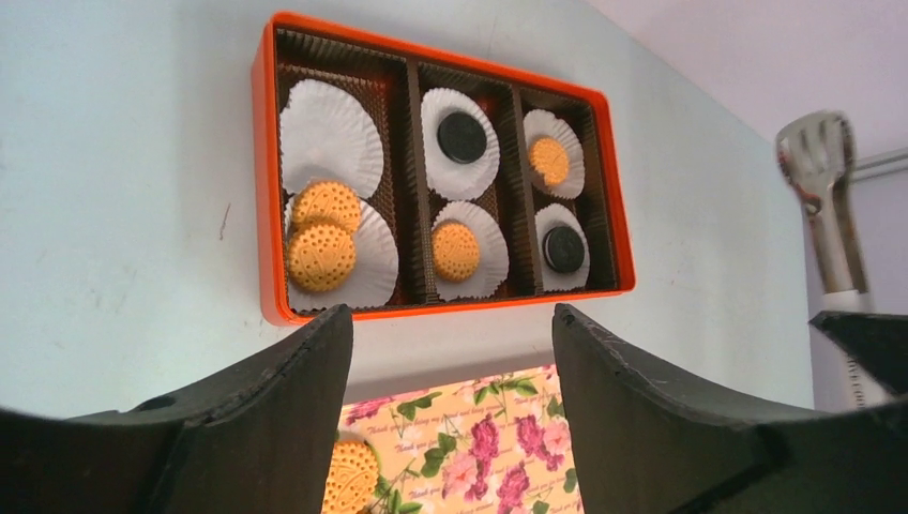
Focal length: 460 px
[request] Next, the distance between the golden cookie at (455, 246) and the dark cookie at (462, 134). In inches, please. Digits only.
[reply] 4.0
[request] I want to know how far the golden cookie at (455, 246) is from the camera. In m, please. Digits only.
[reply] 0.384
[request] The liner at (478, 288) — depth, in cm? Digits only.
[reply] 39.1
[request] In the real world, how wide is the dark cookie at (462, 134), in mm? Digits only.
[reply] 46
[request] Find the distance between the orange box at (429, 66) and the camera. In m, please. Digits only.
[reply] 0.362
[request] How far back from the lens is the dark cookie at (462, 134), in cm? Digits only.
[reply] 40.3
